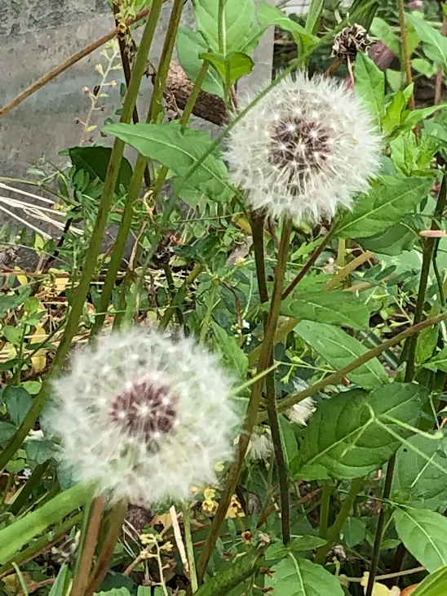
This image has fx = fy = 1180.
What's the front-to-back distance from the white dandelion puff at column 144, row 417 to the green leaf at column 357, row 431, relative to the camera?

6.5 cm

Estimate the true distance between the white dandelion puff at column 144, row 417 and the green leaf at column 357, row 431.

8.5 cm

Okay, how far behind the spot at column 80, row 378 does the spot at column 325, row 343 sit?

5.5 cm

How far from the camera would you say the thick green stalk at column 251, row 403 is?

30.2 cm

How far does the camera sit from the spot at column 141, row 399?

26.5 cm

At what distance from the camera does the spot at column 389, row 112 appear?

31.6 cm

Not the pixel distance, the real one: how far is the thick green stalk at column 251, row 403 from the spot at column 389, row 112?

8.6 cm

